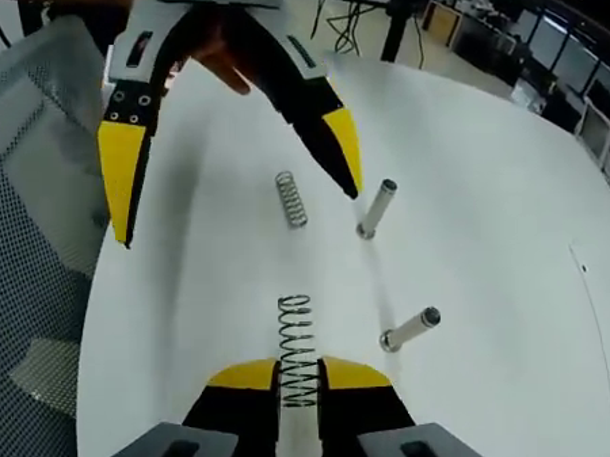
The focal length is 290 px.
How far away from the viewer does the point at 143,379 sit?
0.474ft

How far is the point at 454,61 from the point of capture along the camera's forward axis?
3451 mm

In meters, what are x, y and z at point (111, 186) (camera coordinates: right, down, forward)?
(-0.075, -0.017, 0.094)

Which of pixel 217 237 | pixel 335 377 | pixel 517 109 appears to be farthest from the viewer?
pixel 517 109

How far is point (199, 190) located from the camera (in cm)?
24.0

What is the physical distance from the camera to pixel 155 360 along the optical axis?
0.154m

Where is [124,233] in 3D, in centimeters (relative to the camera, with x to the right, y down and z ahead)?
(-7.0, 0.2, 9.5)

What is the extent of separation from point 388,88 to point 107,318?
1.600ft

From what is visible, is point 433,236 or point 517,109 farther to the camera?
point 517,109

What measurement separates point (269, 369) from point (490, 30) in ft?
17.807

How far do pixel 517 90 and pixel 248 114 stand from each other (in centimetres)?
541.2

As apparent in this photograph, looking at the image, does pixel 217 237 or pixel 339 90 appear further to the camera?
pixel 339 90

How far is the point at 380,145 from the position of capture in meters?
0.319

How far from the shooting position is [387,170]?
11.59 inches

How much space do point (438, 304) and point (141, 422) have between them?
23.3 centimetres

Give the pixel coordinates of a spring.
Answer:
(294, 342)

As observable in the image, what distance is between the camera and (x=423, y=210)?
26.9 cm

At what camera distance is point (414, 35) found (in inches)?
146.01
